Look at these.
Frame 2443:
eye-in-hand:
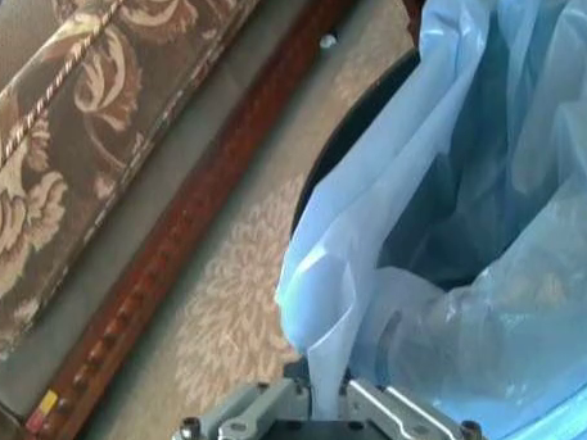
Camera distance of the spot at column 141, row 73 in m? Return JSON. {"estimate_m": 0.79}
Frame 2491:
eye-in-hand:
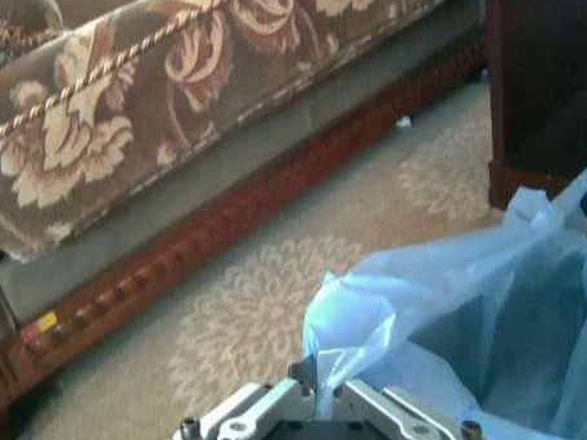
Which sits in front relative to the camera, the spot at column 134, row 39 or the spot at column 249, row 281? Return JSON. {"estimate": "spot at column 134, row 39"}
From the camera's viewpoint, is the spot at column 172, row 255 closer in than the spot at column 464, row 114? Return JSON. {"estimate": true}
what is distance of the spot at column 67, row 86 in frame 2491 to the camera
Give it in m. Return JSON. {"estimate_m": 0.67}
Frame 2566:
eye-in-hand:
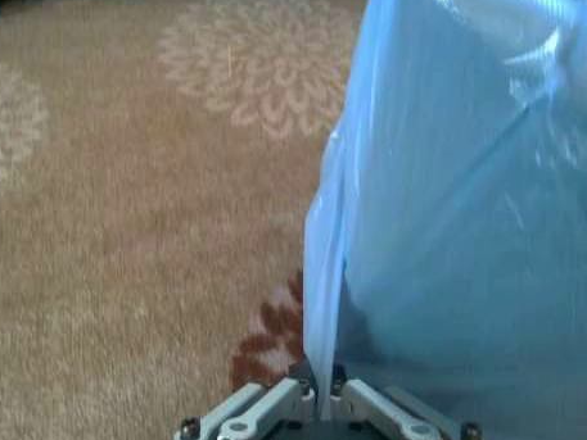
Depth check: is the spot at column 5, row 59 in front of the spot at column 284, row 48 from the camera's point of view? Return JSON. {"estimate": true}
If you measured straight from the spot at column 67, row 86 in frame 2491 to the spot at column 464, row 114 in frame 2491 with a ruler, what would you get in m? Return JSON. {"estimate_m": 1.05}
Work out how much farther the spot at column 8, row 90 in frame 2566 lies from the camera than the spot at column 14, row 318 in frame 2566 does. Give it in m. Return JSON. {"estimate_m": 0.21}
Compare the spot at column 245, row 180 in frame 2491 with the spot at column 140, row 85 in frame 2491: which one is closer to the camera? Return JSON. {"estimate": "spot at column 140, row 85 in frame 2491"}
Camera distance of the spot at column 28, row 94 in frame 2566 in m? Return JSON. {"estimate_m": 0.57}
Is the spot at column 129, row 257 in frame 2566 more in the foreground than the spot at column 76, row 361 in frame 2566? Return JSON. {"estimate": false}
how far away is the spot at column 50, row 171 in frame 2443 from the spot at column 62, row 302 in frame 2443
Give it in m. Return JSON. {"estimate_m": 0.19}
